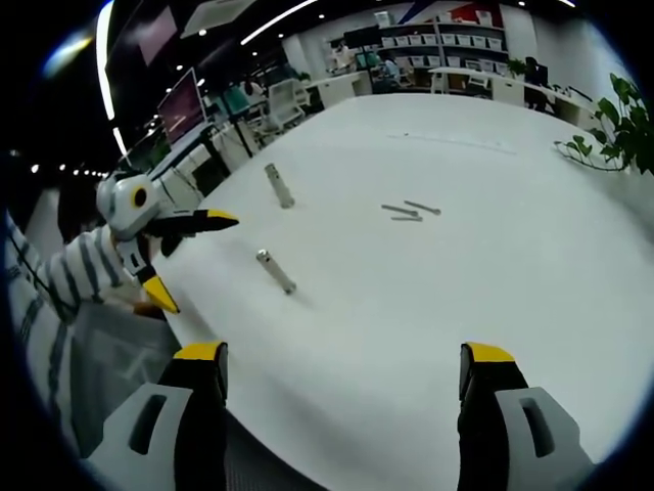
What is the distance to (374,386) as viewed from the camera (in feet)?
0.501

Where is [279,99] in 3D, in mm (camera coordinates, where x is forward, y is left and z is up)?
(1918, 634, 1667)

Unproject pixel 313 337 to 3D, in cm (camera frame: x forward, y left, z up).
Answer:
(19.8, 2.3, -8.3)

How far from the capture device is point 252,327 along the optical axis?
0.222 meters

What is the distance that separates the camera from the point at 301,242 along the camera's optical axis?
290 millimetres

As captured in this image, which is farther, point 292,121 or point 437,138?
point 292,121

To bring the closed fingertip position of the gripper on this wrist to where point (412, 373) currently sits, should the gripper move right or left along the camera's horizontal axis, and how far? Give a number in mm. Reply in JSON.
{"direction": "right", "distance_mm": 58}

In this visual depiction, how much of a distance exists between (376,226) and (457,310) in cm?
14.3

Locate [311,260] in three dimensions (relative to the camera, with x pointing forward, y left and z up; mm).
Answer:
(264, 31, -12)

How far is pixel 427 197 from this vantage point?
0.280m

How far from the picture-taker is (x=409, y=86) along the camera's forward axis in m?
3.207

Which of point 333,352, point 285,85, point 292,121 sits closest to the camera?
point 333,352

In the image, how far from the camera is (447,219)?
0.245m

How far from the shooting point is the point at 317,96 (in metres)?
2.928

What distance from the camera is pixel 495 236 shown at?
0.207 metres

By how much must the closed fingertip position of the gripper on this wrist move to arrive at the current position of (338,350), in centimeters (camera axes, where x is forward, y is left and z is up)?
(5.7, 0.2, -2.8)

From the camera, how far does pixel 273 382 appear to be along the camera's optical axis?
175 millimetres

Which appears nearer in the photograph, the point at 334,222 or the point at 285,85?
the point at 334,222

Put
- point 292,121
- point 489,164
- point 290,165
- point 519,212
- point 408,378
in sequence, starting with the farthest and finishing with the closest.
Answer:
point 292,121
point 290,165
point 489,164
point 519,212
point 408,378

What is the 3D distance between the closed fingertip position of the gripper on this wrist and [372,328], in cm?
6.9

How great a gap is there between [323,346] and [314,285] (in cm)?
7.1

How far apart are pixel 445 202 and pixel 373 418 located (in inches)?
10.53

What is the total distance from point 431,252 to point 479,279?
6.2cm

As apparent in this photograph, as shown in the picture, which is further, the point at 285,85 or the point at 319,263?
the point at 285,85

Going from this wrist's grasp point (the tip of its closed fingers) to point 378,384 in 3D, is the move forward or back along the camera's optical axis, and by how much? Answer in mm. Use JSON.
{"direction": "forward", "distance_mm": 27}

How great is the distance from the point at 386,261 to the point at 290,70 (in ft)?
19.998

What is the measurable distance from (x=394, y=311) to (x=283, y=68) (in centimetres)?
621.1
